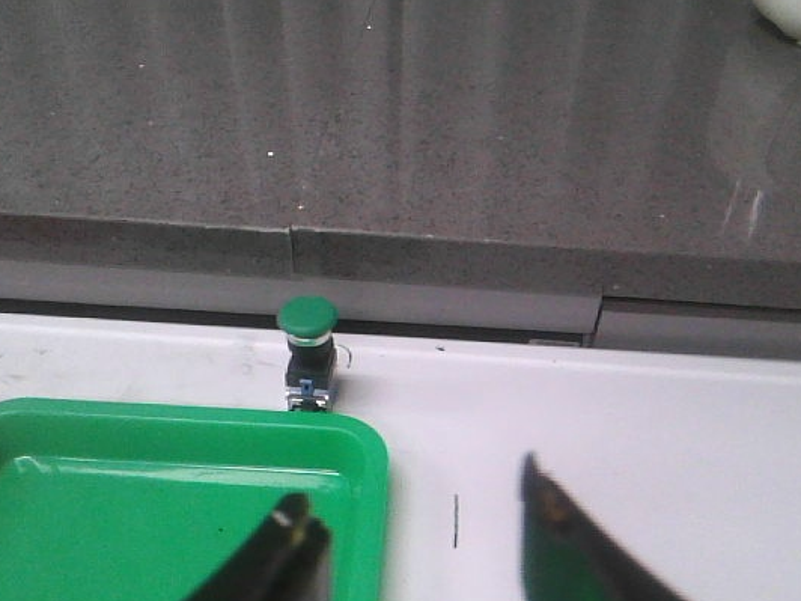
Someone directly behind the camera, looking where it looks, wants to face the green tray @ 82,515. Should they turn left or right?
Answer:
left
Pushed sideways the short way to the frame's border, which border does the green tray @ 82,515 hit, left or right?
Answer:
left
